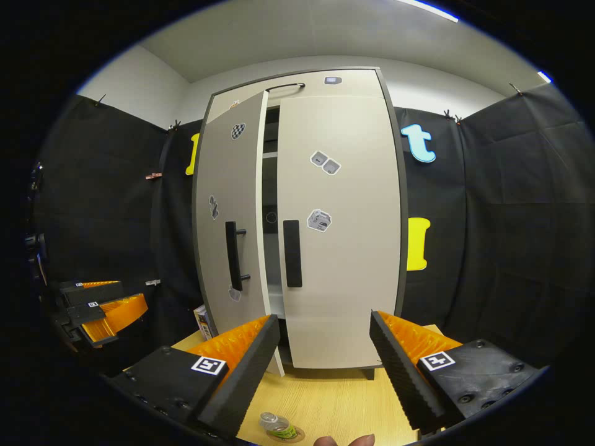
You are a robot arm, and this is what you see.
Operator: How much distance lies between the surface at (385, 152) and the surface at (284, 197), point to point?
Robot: 23.9 centimeters
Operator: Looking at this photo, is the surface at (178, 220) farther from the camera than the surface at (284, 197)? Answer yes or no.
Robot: Yes
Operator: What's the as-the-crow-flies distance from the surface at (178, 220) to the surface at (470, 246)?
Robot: 167.9 centimeters
